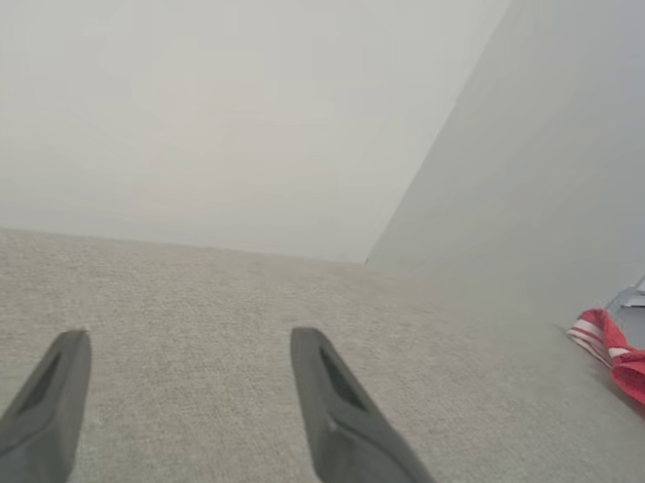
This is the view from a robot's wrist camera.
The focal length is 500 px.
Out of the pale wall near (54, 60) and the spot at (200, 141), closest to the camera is the pale wall near (54, 60).
